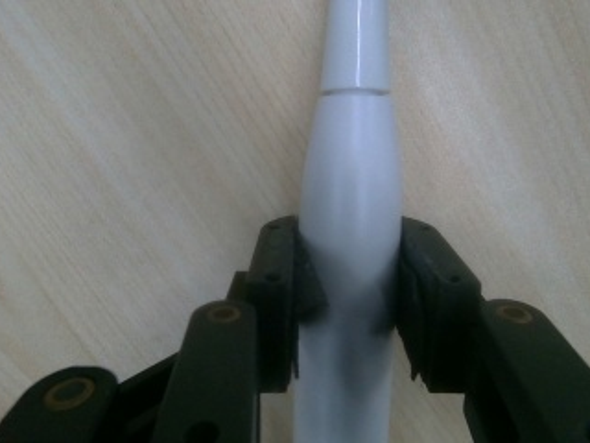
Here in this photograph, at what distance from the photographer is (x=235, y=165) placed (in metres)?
0.110

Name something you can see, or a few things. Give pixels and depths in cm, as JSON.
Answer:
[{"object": "white toothbrush", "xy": [347, 194], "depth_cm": 8.1}]

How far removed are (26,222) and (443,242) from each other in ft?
0.371

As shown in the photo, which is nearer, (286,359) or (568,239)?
(286,359)

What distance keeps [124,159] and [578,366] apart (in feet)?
0.359

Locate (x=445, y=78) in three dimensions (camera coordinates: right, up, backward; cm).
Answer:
(3.9, 3.7, -10.2)

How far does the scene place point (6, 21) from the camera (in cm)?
10.3

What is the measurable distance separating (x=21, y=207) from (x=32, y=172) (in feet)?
0.036

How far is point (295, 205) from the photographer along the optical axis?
103 mm

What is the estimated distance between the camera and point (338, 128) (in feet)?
0.261

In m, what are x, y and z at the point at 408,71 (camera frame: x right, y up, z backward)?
(0.029, 0.039, -0.102)

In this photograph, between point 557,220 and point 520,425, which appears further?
point 557,220

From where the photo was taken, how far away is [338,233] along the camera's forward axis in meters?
0.083

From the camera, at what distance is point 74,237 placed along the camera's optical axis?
0.383 feet

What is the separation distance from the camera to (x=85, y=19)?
102 mm

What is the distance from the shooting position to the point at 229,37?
4.00 inches

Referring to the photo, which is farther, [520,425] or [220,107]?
[220,107]

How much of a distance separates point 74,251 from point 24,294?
0.022 meters
